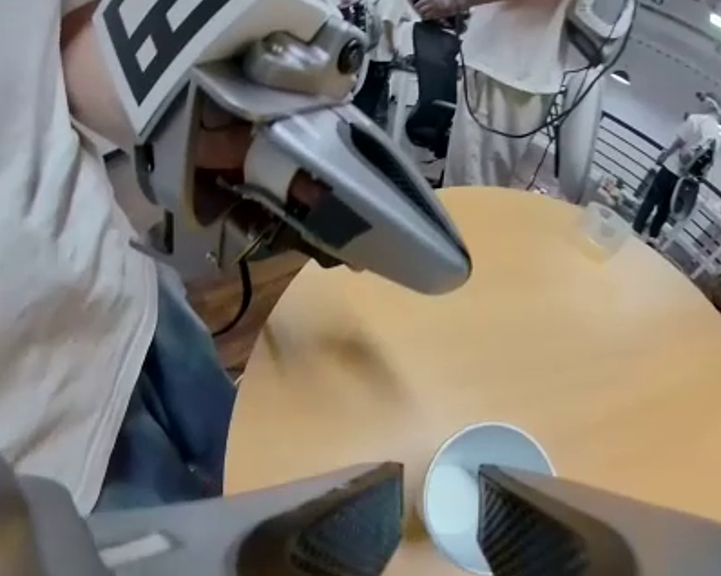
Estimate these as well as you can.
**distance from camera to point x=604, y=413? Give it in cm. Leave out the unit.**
19.4

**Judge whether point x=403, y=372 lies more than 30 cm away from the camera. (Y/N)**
N

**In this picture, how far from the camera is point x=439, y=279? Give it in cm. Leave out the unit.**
12.4

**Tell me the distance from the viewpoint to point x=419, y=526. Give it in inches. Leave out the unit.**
6.0

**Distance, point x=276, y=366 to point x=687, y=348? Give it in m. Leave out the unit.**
0.620

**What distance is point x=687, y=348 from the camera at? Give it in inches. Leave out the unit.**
9.6

